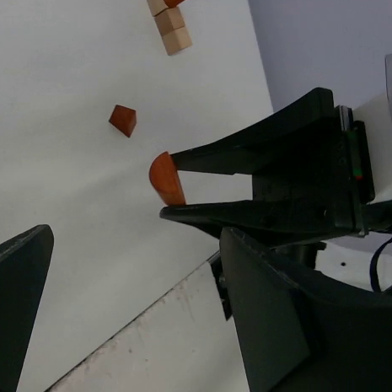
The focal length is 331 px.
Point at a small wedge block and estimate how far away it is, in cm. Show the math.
Position in the image: (123, 119)
Opposite edges: (112, 114), (134, 125)
Apparent size = √((134 − 112)² + (125 − 114)²) = 25 px
True size ≈ 3.4 cm
Depth = focal length × true size ÷ apparent size = 331 × 3.4 ÷ 25 = 45.0 cm
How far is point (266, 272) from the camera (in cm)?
9.3
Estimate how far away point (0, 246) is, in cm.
11.2
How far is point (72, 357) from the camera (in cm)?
39.6
